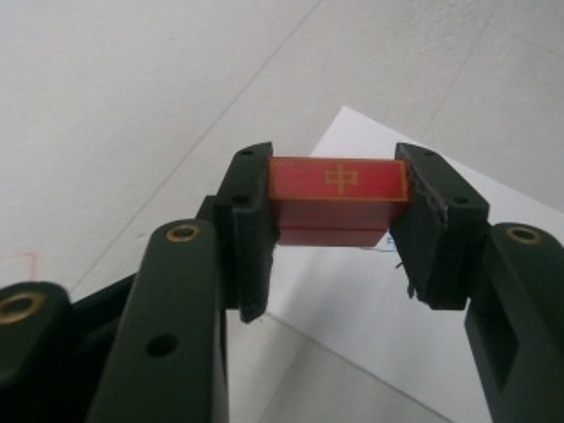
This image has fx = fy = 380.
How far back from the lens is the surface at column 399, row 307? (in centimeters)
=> 15.5 centimeters
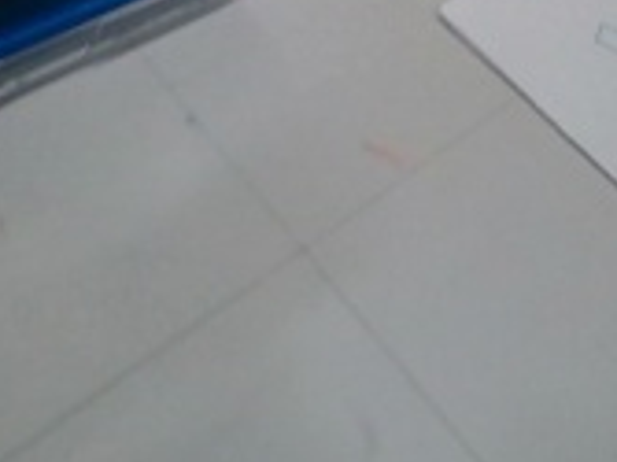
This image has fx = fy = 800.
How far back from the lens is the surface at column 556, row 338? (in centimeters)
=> 22.5 centimeters
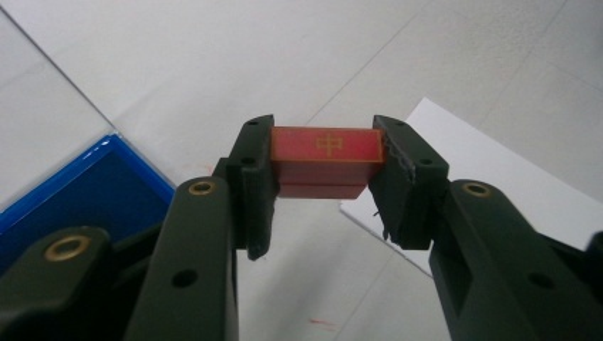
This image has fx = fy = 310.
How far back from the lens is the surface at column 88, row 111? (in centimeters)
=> 20.4 centimeters
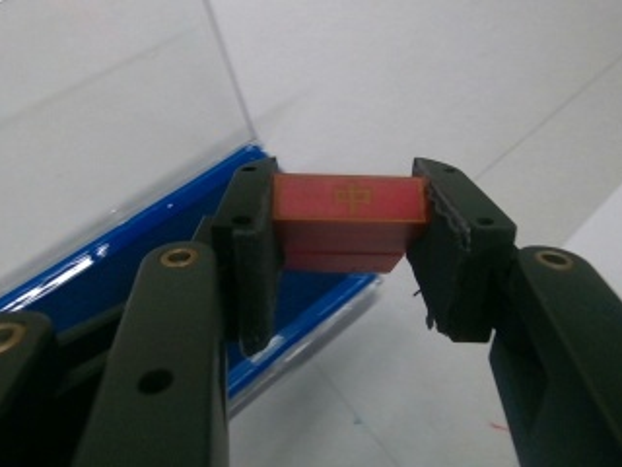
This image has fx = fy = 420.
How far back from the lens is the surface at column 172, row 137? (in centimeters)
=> 21.3 centimeters
